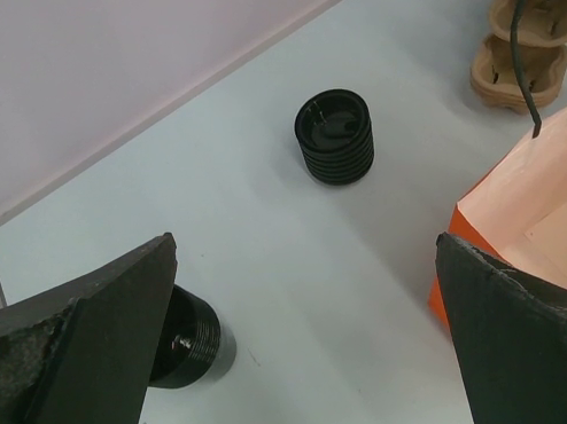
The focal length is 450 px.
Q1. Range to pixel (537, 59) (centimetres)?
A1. 54.3 centimetres

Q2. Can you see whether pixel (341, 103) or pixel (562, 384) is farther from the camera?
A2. pixel (341, 103)

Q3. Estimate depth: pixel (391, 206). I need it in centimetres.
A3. 55.1 centimetres

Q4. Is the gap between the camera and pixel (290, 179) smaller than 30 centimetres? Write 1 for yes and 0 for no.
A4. 0

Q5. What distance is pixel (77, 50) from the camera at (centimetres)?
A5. 58.0 centimetres

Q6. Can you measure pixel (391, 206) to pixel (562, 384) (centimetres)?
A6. 48.5 centimetres

